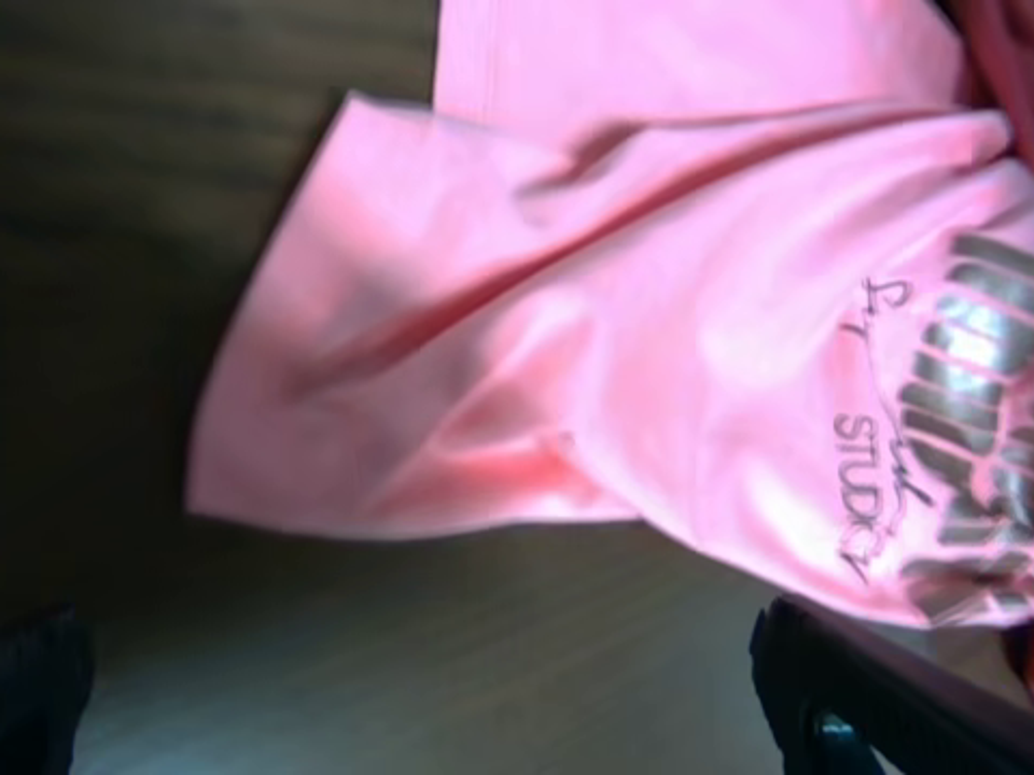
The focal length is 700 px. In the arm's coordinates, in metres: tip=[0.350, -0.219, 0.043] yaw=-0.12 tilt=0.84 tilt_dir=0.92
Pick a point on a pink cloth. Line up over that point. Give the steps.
Pink cloth: pixel (675, 289)
Going straight down, the gripper lands at: (288, 610)
Error right in the picture ~ 0.104 m
Error up in the picture ~ 0.085 m
Picture right, in the arm's axes = (cos(yaw), sin(yaw)) = (cos(-0.12), sin(-0.12)) = (0.993, -0.120)
Picture up, in the arm's axes = (-sin(yaw), cos(yaw)) = (0.120, 0.993)
Move = error right * picture right + error up * picture up = 0.104 * (0.993, -0.120) + 0.085 * (0.120, 0.993) = (0.113, 0.072) m
Goal = tip + move = (0.350, -0.219) + (0.113, 0.072) = (0.463, -0.147) m
Distance to move = sqrt(0.113**2 + 0.072**2) = 0.134 m
Lined up before moving (within 0.02 m)? 0.134 >= 0.02, so no
